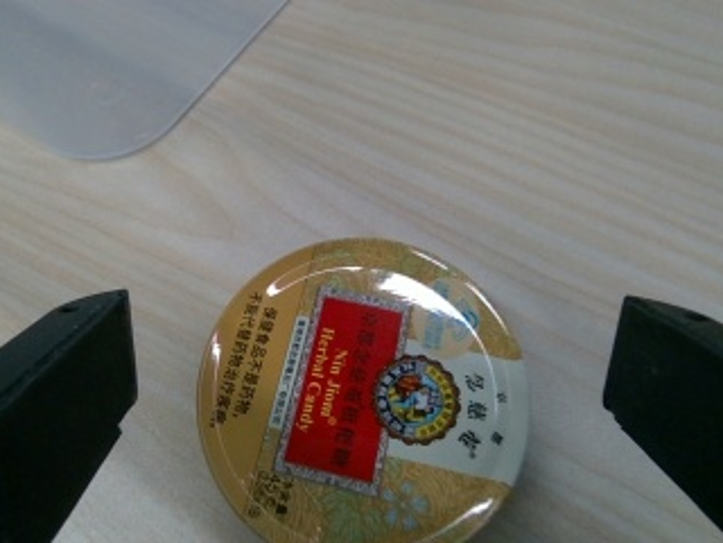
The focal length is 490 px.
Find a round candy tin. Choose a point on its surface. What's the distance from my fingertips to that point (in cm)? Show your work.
Where the fingertips would meet: at (358, 299), depth ≈ 11.2 cm
Round candy tin: at (362, 383), depth ≈ 10.3 cm
Ahead = object depth - fingertip depth = 10.3 - 11.2 = -0.9 cm
Right of the fingertips ≈ 0.0 cm
Down from the fingertips ≈ 1.7 cm
Straight-line distance = √(ahead² + right² + down²) = √((-0.9)² + 0.0² + 1.7²) = 1.9 cm
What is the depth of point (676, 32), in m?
0.173
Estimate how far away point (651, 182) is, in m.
0.148
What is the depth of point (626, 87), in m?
0.163
